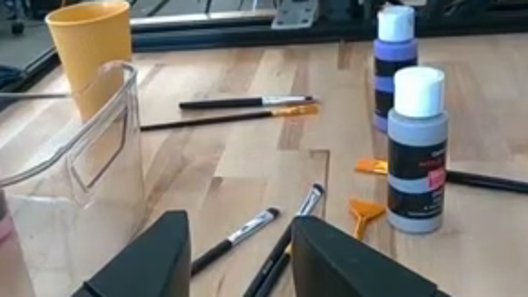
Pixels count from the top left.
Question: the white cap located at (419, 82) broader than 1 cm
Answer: Yes

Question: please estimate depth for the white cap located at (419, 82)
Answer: 32.8 cm

